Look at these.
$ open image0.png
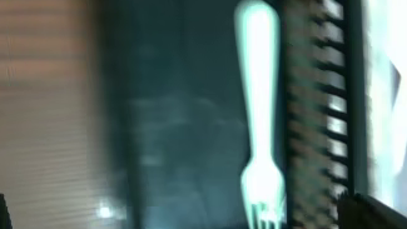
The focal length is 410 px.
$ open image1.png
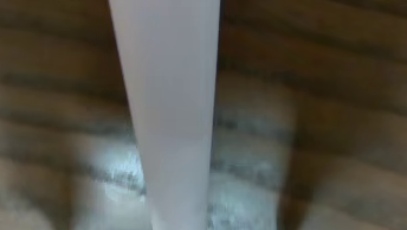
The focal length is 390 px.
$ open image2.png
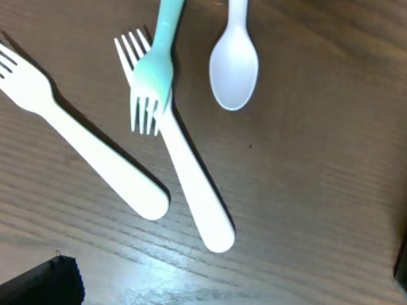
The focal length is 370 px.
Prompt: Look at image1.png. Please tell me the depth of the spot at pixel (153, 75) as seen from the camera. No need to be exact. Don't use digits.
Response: seventy-two millimetres

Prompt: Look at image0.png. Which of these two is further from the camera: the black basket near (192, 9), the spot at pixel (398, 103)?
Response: the spot at pixel (398, 103)

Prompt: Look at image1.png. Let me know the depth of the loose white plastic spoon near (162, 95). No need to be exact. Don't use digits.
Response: seventy-four millimetres

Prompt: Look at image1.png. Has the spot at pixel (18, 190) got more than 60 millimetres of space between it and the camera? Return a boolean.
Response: true

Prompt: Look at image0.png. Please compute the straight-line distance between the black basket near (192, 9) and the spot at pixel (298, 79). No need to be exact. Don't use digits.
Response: eighty millimetres

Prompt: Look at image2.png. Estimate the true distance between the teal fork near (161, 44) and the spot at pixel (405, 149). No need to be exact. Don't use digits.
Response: one hundred eighty-nine millimetres

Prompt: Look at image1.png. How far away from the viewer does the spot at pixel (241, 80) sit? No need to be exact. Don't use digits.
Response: eighty-six millimetres

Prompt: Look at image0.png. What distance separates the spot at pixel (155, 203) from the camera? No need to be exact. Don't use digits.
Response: two hundred eighty-one millimetres

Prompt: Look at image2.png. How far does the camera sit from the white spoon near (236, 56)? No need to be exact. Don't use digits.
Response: two hundred fifty millimetres

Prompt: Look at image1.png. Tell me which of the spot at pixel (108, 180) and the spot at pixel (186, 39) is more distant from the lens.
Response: the spot at pixel (108, 180)

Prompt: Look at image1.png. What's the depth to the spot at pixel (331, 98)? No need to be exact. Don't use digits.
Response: eighty-nine millimetres

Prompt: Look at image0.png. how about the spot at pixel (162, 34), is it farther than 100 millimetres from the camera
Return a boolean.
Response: true

